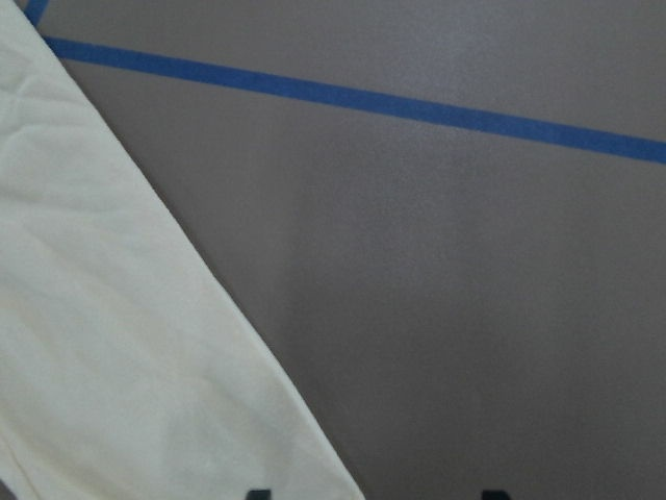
Operator: Of the two, point column 446, row 485 and point column 168, row 105, which is closest to the camera?
Robot: point column 446, row 485
Operator: Tell me the distance from the viewpoint to point column 440, row 338.
Robot: 18.0 cm
Operator: Point column 580, row 290 — depth?
Robot: 18.3 cm
Operator: Check whether the distance from the camera to point column 171, row 98 is below 40 cm.
Robot: yes
